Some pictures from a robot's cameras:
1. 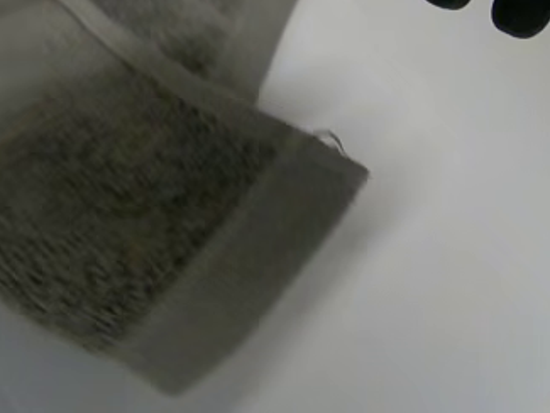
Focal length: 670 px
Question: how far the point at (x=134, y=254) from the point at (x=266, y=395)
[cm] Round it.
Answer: 5

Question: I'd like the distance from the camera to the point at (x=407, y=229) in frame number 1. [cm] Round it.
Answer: 26

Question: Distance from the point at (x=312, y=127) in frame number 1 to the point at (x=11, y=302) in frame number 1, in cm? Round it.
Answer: 13

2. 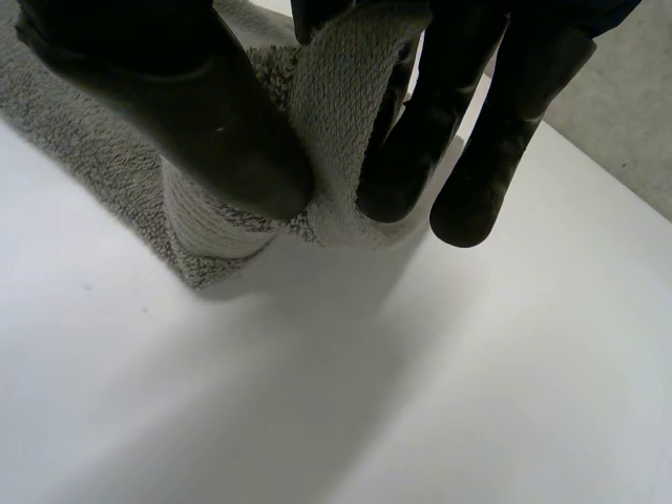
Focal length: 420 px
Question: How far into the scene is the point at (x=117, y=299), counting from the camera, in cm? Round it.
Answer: 17

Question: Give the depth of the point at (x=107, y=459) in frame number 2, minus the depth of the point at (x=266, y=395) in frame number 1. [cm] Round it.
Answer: -5

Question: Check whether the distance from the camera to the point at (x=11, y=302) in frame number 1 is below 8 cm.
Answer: nope

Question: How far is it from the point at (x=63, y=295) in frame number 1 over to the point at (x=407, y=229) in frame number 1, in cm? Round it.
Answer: 14

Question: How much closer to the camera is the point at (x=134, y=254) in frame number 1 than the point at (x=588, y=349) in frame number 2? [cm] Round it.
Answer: 9

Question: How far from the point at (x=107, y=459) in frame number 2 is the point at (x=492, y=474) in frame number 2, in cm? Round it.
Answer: 16

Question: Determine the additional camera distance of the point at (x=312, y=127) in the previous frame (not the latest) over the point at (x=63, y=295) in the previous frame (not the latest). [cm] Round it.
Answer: 9

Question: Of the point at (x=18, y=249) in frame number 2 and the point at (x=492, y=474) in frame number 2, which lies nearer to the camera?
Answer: point at (x=18, y=249) in frame number 2

